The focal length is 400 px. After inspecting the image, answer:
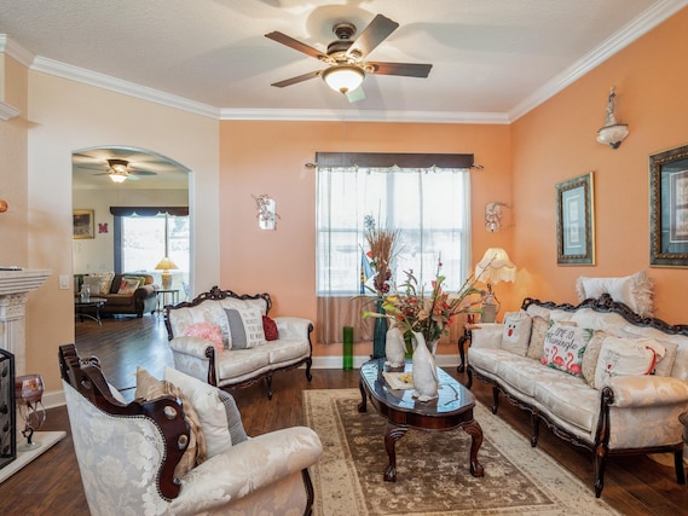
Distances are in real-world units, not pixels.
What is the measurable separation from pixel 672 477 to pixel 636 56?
9.57 feet

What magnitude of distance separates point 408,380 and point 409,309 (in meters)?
0.58

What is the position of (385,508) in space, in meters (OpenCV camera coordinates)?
(0.21, 1.32, 2.10)

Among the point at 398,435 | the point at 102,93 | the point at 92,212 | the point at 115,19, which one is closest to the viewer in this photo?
the point at 398,435

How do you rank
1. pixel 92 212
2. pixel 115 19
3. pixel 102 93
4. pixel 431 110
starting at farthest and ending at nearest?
pixel 92 212 > pixel 431 110 > pixel 102 93 > pixel 115 19

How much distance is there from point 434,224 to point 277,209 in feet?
6.20

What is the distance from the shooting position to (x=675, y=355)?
2473 millimetres

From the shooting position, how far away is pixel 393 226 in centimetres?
474

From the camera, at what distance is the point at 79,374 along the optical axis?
137 cm

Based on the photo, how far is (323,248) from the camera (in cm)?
472

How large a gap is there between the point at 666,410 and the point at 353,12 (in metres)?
3.10

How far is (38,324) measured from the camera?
3374 millimetres

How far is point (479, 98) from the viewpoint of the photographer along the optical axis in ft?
14.4

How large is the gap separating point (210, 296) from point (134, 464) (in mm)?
2972

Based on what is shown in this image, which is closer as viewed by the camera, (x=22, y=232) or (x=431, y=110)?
(x=22, y=232)

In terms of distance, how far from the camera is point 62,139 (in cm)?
352

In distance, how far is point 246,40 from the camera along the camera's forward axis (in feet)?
10.2

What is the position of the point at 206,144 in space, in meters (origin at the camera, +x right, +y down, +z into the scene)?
(-1.59, -1.31, 4.51)

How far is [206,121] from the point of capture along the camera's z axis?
452cm

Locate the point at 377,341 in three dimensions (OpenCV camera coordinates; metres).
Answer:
(0.36, 0.90, 4.31)

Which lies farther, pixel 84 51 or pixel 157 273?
pixel 157 273

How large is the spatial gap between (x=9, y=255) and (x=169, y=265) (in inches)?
224
